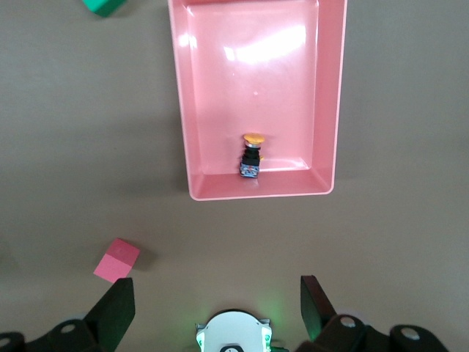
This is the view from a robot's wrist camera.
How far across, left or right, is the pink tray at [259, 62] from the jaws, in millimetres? right by 55
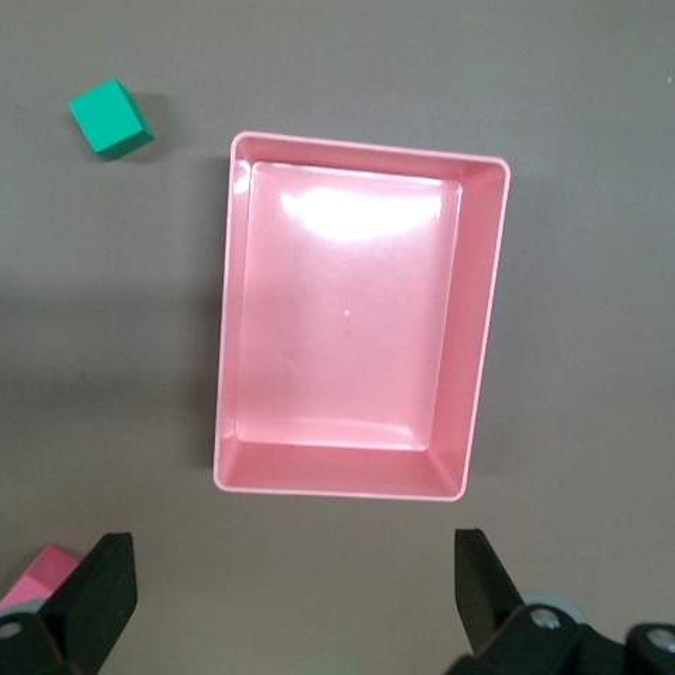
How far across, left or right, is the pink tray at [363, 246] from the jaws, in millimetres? right by 49
